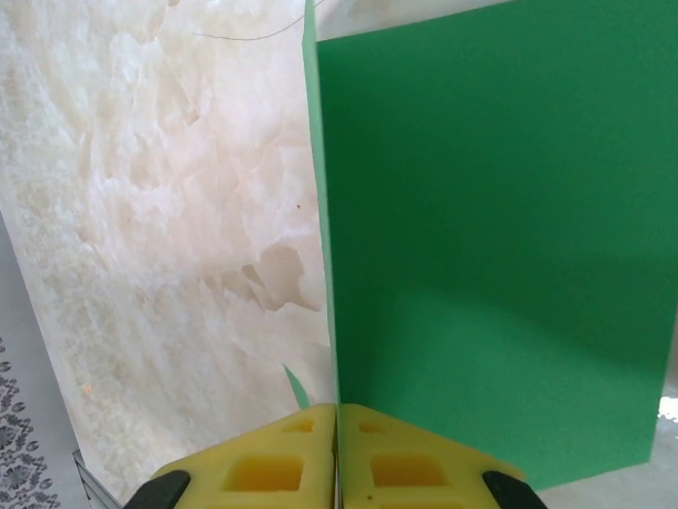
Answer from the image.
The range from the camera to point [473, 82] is 99 mm.
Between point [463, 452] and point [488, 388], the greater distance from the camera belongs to point [488, 388].
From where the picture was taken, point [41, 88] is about 300 mm away.
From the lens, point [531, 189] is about 97 mm away.
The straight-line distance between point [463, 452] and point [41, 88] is 356 mm.
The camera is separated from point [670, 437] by 93 mm.
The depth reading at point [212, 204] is 191 mm.
